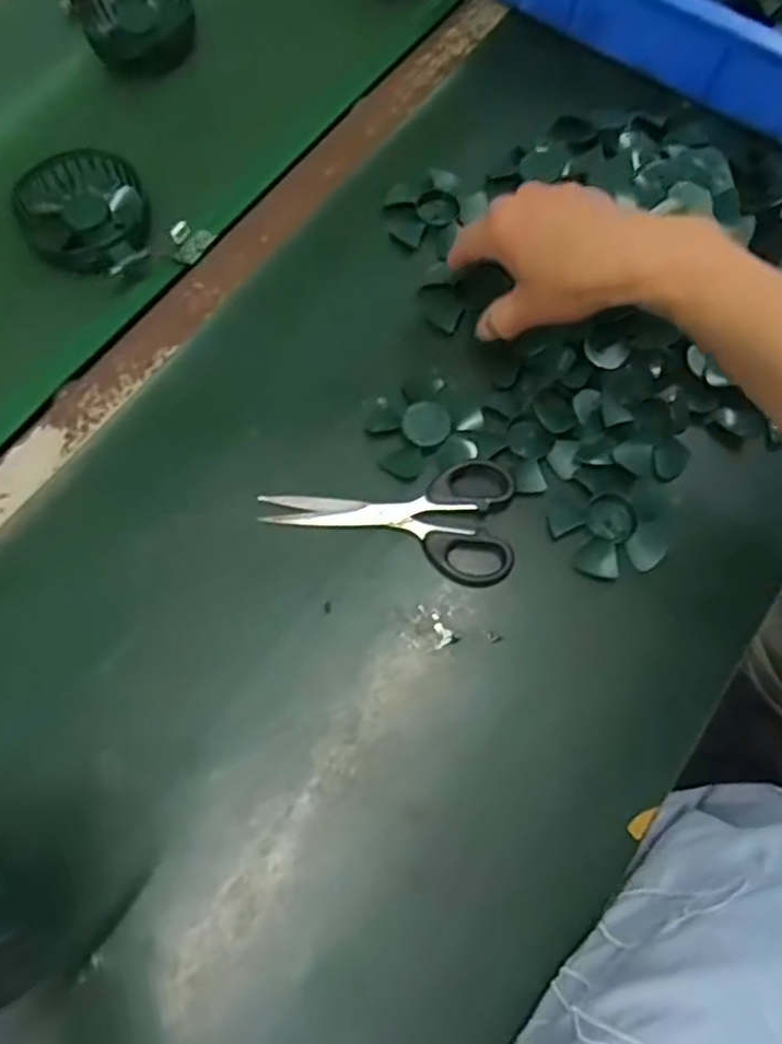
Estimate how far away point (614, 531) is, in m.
0.423
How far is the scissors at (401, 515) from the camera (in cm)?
42.9
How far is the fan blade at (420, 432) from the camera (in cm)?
45.3
